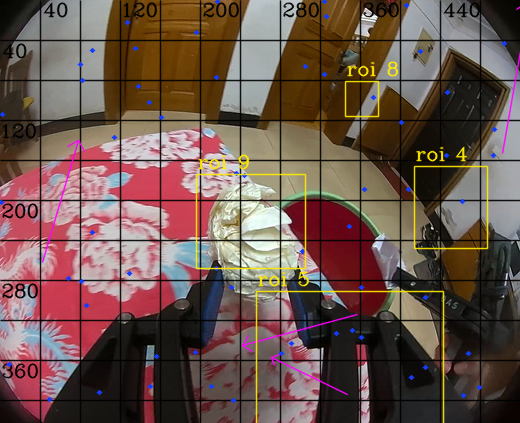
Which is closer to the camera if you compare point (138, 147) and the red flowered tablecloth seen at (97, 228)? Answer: red flowered tablecloth seen at (97, 228)
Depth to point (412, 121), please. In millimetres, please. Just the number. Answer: 1747
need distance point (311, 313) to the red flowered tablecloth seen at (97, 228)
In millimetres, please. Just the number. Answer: 228
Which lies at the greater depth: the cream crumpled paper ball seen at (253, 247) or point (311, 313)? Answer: cream crumpled paper ball seen at (253, 247)
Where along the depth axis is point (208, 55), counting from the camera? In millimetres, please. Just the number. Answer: 1186
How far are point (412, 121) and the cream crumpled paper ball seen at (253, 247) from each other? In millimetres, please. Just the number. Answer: 2833
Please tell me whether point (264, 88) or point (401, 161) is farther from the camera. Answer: point (401, 161)
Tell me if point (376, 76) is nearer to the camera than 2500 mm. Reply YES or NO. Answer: YES
